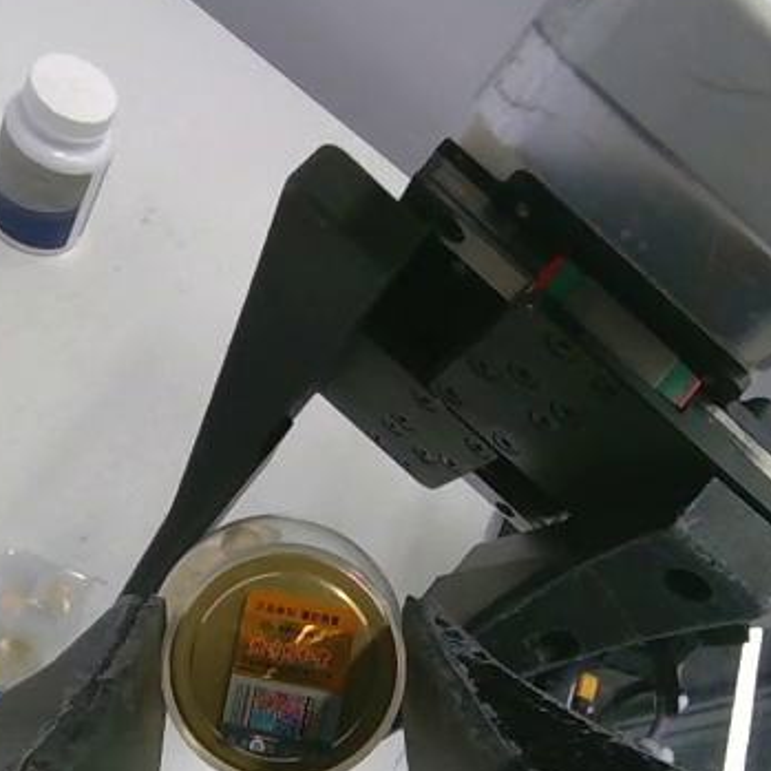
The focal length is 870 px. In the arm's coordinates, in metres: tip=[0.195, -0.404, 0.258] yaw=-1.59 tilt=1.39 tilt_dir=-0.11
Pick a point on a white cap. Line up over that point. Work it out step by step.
White cap: at (67, 98)
Going straight down, the gripper lands at: (286, 615)
Gap right in the image ≈ -0.042 m
Gap up in the image ≈ 0.274 m
Image right, in the arm's axes = (cos(yaw), sin(yaw)) = (cos(-1.59), sin(-1.59)) = (-0.019, -1.000)
Image up, in the arm's axes = (-sin(yaw), cos(yaw)) = (1.000, -0.019)
Move = gap right × image right + gap up × image up = -0.042 × (-0.019, -1.000) + 0.274 × (1.000, -0.019) = (0.275, 0.037) m
New position = tip + move = (0.195, -0.404) + (0.275, 0.037) = (0.470, -0.367) m
Length of the move = √(0.275² + 0.037²) = 0.277 m
Already lined up (within 0.02 m)? 0.277 ≥ 0.02, so no
